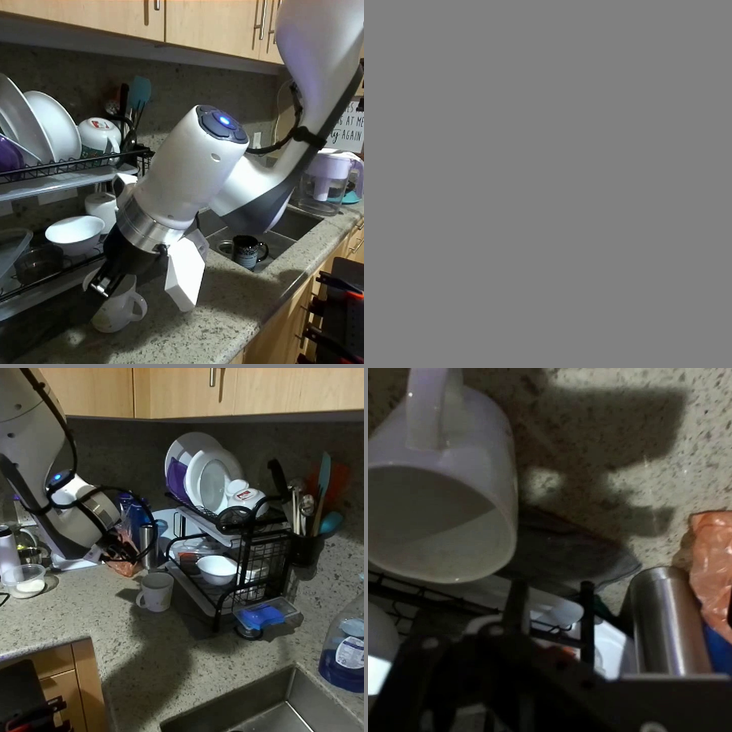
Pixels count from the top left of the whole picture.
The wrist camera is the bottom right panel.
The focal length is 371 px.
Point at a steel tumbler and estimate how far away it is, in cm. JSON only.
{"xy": [669, 615], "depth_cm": 38.7}
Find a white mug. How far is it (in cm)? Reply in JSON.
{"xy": [459, 444], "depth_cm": 20.1}
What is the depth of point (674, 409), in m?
0.26
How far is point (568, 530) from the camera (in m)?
0.36
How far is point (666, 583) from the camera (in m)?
0.41
